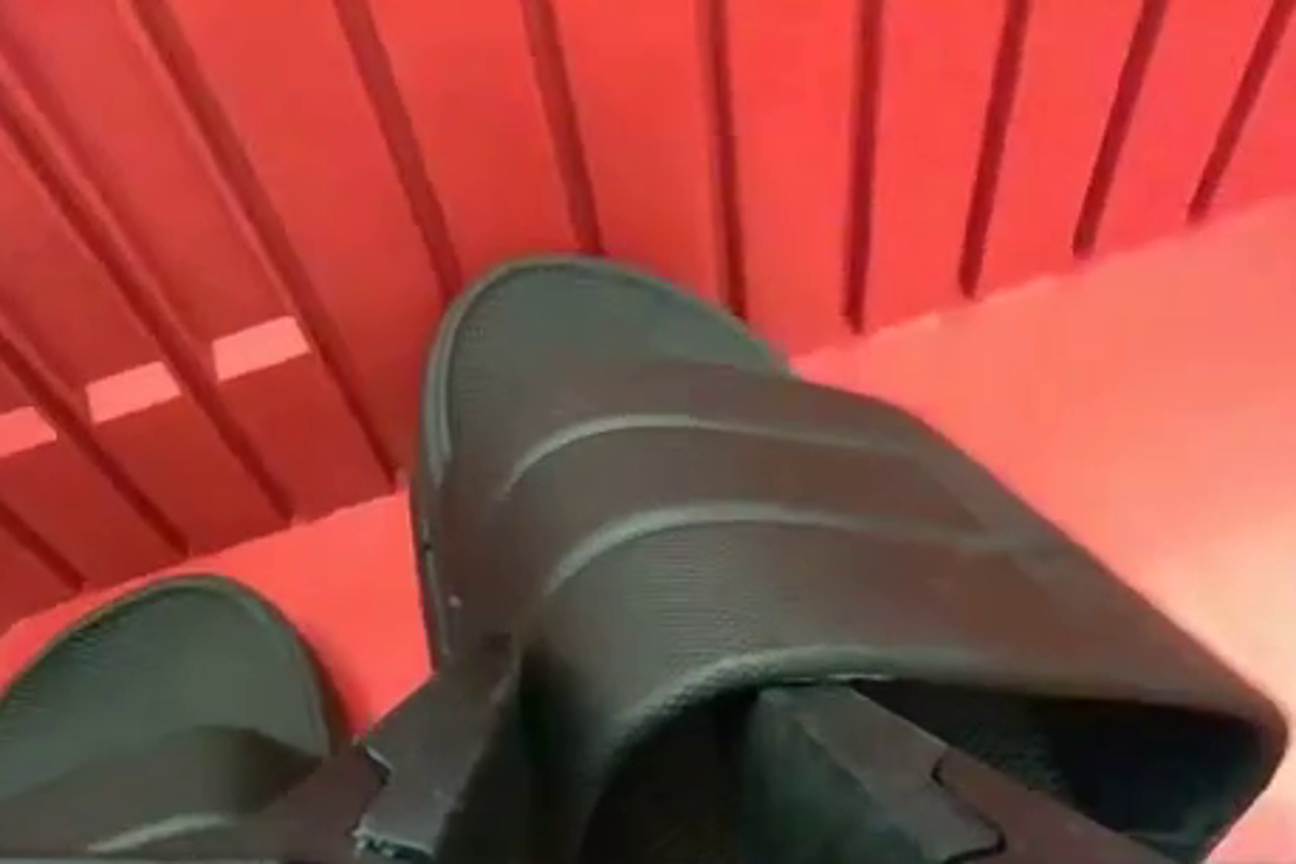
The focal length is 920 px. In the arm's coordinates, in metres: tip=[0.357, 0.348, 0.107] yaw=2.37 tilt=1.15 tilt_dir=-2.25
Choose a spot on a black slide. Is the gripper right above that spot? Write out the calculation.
Black slide: at (792, 566)
Going straight down, the gripper lands at: (599, 676)
Error right in the picture ~ 0.023 m
Error up in the picture ~ 0.004 m
Picture right, in the arm's axes = (cos(yaw), sin(yaw)) = (cos(2.37), sin(2.37)) = (-0.717, 0.697)
Picture up, in the arm's axes = (-sin(yaw), cos(yaw)) = (-0.697, -0.717)
Move = error right * picture right + error up * picture up = 0.023 * (-0.717, 0.697) + 0.004 * (-0.697, -0.717) = (-0.019, 0.013) m
New position = tip + move = (0.357, 0.348) + (-0.019, 0.013) = (0.338, 0.361) m
Distance to move = sqrt((-0.019)**2 + 0.013**2) = 0.023 m
Lined up (within 0.02 m)? 0.023 >= 0.02, so no
